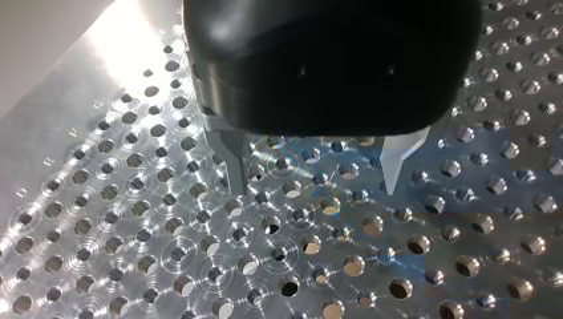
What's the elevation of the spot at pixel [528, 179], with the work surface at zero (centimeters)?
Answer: 0.0
